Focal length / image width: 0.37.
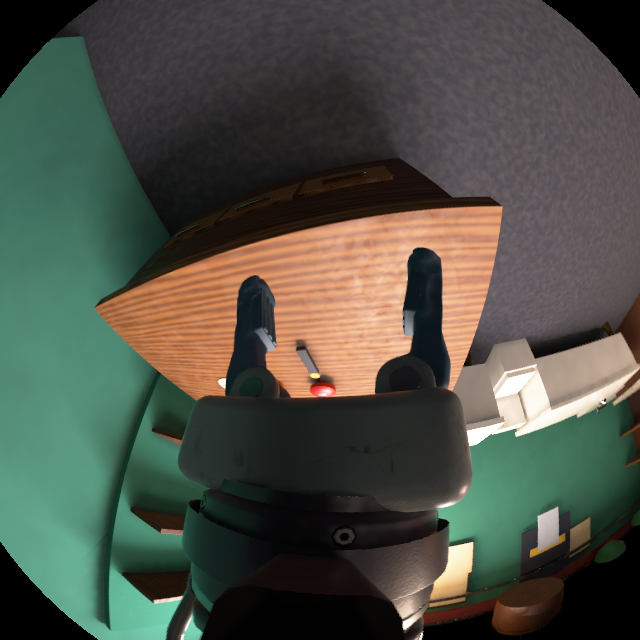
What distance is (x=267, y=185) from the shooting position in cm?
99.4

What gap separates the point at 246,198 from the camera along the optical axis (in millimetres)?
944

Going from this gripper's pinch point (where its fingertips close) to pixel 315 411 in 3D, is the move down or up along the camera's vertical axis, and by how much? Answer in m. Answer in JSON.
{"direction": "down", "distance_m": 0.043}

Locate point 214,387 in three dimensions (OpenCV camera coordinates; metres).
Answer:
(-0.450, 0.288, 0.903)

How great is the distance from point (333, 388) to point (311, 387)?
2.73 inches

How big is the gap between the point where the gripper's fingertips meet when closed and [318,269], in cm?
31.9

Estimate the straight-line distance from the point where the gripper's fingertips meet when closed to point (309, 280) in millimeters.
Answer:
337

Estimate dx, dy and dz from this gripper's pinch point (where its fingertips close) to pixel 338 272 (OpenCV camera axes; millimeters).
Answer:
(26, -66, 311)

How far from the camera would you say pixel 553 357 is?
1404mm

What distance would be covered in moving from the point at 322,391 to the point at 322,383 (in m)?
0.026

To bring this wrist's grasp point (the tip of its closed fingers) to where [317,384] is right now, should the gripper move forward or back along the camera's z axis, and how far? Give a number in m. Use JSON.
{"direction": "forward", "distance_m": 0.588}

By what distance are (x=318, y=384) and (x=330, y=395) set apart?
0.198 ft

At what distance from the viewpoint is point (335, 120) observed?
743mm

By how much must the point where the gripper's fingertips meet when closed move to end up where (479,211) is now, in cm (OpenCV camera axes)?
(25.9, -15.9, 18.0)

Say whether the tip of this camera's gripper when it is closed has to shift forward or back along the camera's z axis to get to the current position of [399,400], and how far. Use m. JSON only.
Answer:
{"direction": "back", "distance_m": 0.075}

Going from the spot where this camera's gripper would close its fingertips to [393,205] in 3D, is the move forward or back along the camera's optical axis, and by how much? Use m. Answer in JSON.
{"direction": "forward", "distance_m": 0.235}

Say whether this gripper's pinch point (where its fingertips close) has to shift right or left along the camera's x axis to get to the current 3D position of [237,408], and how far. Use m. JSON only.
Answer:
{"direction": "left", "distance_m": 0.029}

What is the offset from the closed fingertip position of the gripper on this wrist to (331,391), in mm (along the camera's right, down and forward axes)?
(27, 247, 591)

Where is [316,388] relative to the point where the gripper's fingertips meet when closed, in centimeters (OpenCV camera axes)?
(-1.9, 23.5, 58.6)

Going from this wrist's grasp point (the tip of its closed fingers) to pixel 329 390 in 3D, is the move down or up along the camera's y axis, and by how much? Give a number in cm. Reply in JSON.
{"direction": "down", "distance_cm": 24.2}
